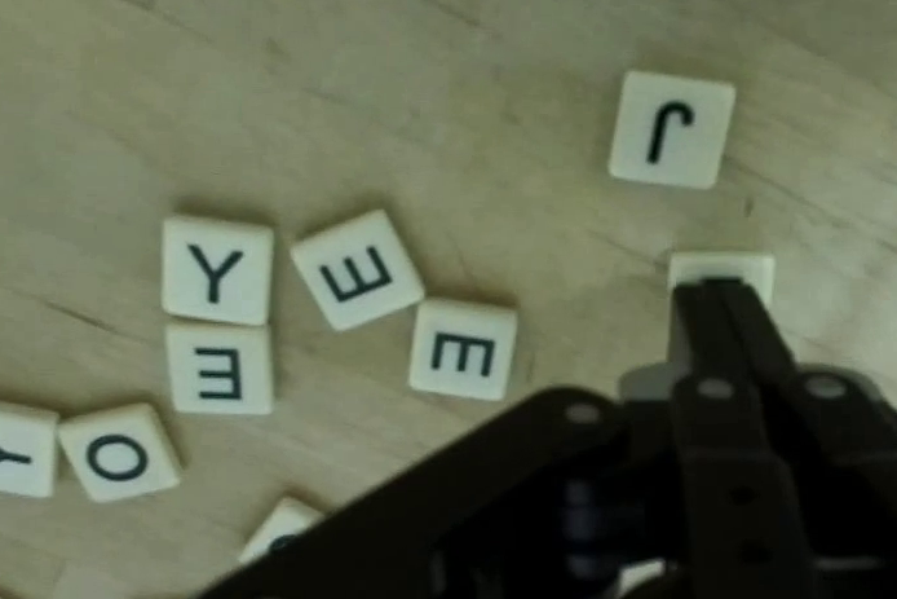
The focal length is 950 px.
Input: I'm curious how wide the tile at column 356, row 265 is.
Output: 0.019 m.
